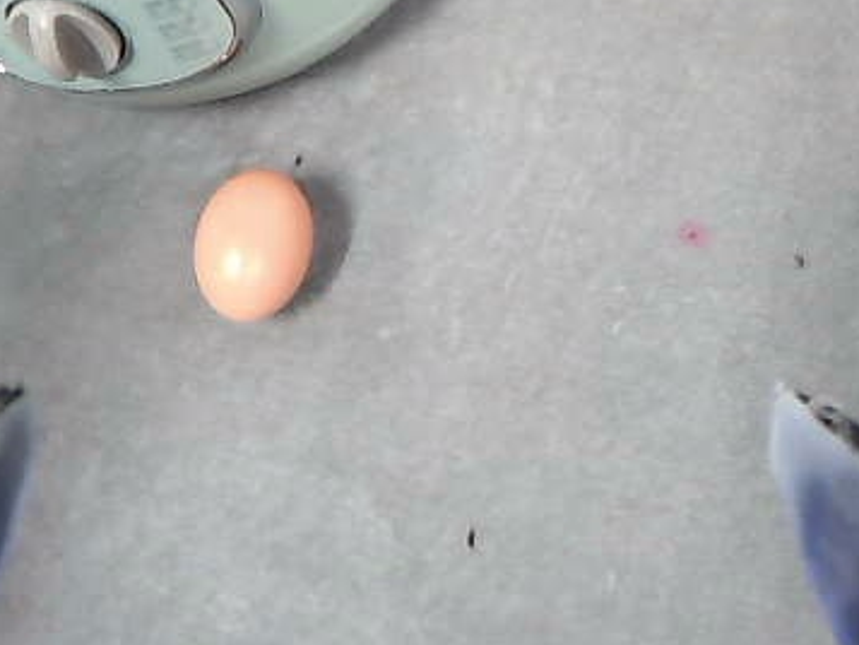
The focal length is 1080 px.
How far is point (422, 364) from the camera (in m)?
0.389
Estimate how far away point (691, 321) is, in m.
0.375
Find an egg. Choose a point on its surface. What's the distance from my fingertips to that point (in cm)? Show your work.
Where the fingertips would meet: pixel (427, 415), depth ≈ 13.4 cm
Egg: pixel (253, 246), depth ≈ 38.5 cm
Ahead = object depth − fingertip depth = 38.5 − 13.4 = 25.1 cm
Right of the fingertips ≈ -6.2 cm
Down from the fingertips ≈ -1.2 cm
Total distance = √(ahead² + right² + down²) = √(25.1² + (-6.2)² + (-1.2)²) = 25.9 cm
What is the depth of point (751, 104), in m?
0.404
